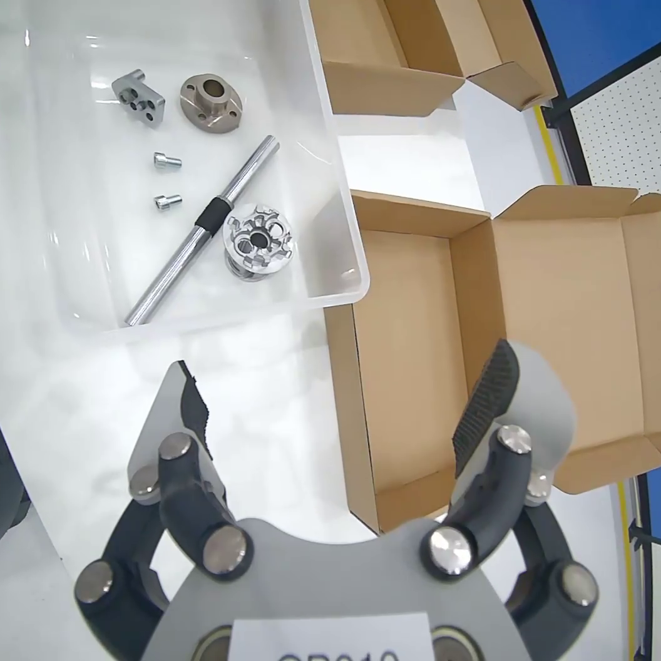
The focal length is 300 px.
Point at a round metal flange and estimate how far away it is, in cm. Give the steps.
Location: (211, 104)
Endpoints: (180, 103), (241, 103)
Apparent size = 241 - 180 = 61 px
Real size: about 5.5 cm
Distance from the camera = focal length * real size / apparent size = 300 * 5.5 / 61 = 27.0 cm
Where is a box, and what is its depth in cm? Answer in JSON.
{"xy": [570, 274], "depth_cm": 36.6}
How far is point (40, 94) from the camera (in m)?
0.216
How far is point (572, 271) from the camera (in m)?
0.366
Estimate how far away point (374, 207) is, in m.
0.301
